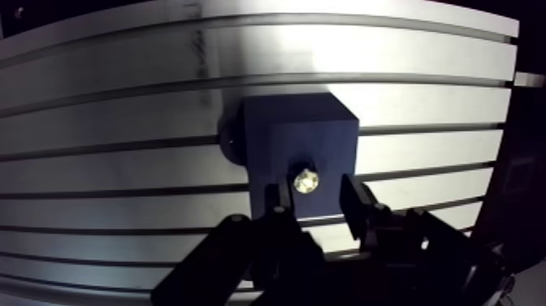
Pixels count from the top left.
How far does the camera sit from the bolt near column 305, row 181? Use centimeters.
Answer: approx. 20.2 cm
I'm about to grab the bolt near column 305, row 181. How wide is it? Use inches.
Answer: approx. 0.7 in
